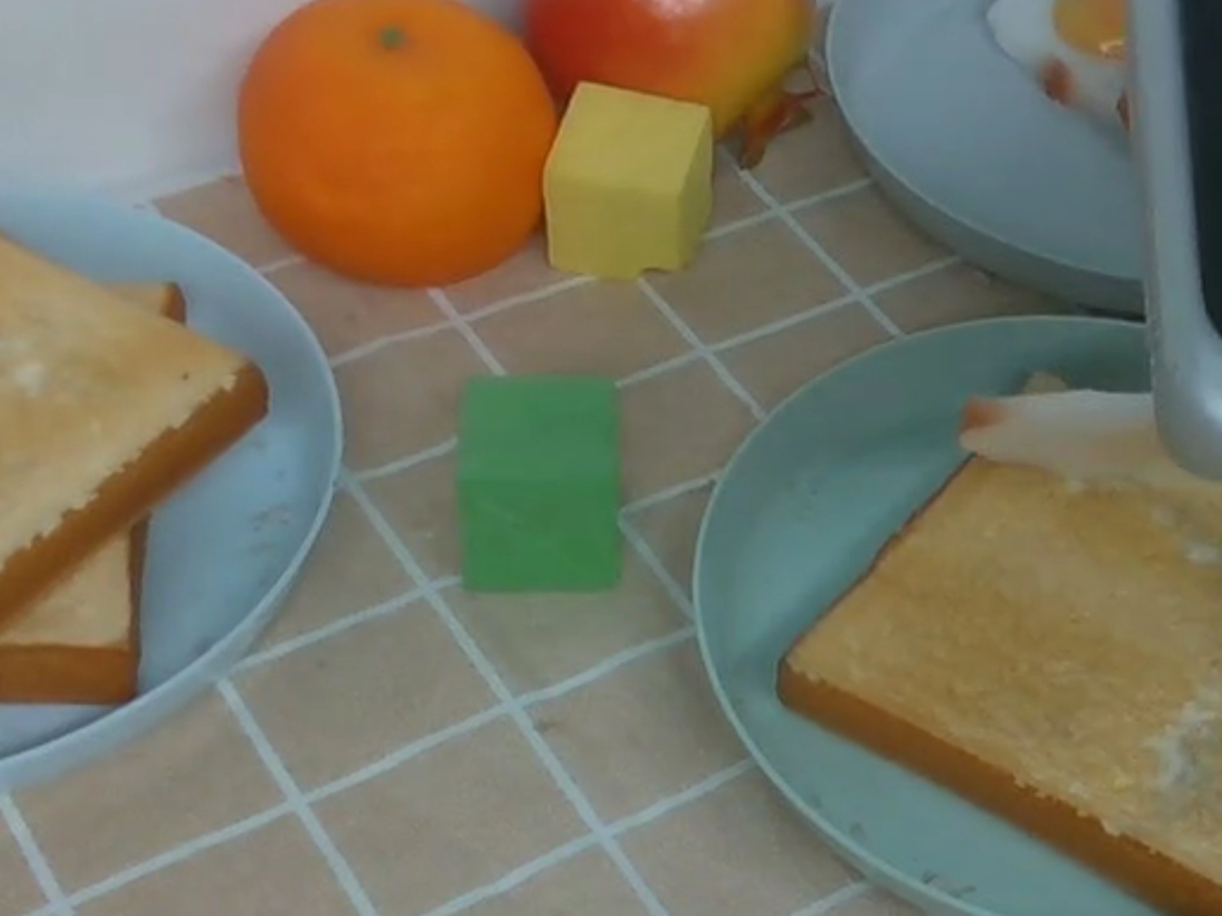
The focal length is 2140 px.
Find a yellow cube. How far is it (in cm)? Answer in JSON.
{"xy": [622, 172], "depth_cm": 53.9}
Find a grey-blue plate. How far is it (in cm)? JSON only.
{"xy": [843, 456], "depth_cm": 51.9}
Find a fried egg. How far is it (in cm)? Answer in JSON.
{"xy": [1054, 13], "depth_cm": 65.1}
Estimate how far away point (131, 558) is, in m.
0.46
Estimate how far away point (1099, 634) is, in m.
0.47
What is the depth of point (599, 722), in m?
0.47
